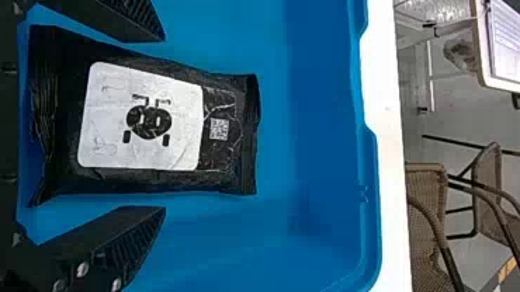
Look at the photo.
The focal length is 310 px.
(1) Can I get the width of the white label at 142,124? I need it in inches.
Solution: 2.5 in.
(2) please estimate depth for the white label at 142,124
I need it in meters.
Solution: 0.170 m.
